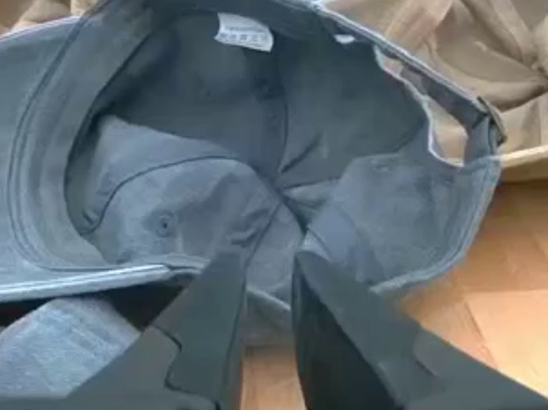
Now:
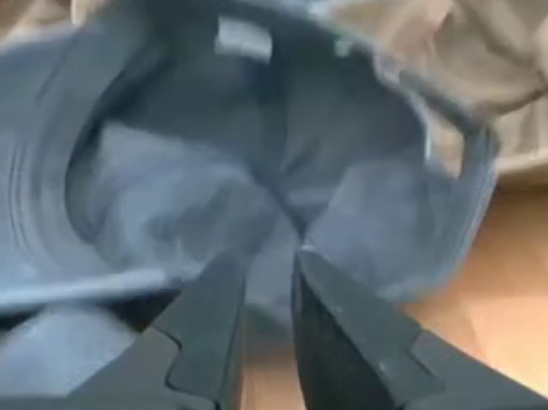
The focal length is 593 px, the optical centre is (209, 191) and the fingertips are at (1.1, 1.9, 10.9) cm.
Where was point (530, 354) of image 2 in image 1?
[533, 350]
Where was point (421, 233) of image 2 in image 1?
[424, 228]
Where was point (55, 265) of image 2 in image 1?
[54, 260]
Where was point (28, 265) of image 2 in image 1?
[26, 260]
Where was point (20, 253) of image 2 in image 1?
[19, 248]
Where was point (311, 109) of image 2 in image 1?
[312, 104]
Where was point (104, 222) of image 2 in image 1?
[103, 217]
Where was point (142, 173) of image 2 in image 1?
[142, 168]
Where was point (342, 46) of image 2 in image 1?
[342, 40]
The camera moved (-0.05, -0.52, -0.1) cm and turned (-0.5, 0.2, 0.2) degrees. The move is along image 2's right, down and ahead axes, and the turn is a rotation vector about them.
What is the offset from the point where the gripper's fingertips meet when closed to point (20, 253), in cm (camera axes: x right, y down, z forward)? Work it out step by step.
Match in image 1: (19, 248)
Lens distortion: small
Without the rotation = (19, 248) rotated by (0.5, -0.2, -0.2) degrees = (17, 244)
Shift in y = 244 − 253 = -9 px, too small to triangulate
Depth by eye ≈ 26.3 cm
Right of the camera = (x − centre x) × depth ÷ focal length = (20 − 209) × 26.3 ÷ 593 = -8.4 cm
Down from the camera = (y − centre y) × depth ÷ focal length = (253 − 191) × 26.3 ÷ 593 = 2.7 cm
From the fingertips = (right, down, depth) − fingertips = (-8.4, 2.7, 26.3) − (1.1, 1.9, 10.9) = (-9.5, 0.8, 15.4) cm
If I closed now, would that point be between the fingertips? no
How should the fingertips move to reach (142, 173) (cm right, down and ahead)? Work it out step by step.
Match in image 1: (142, 168)
Lens distortion: small, but the shift is too small to rely on once the turn is undone
Depth by eye ≈ 28.3 cm
Right of the camera = (x − centre x) × depth ÷ focal length = (142 − 209) × 28.3 ÷ 593 = -3.2 cm
Down from the camera = (y − centre y) × depth ÷ focal length = (173 − 191) × 28.3 ÷ 593 = -0.9 cm
From the fingertips = (right, down, depth) − fingertips = (-3.2, -0.9, 28.3) − (1.1, 1.9, 10.9) = (-4.3, -2.8, 17.4) cm
If I closed now, would that point be between the fingertips? no
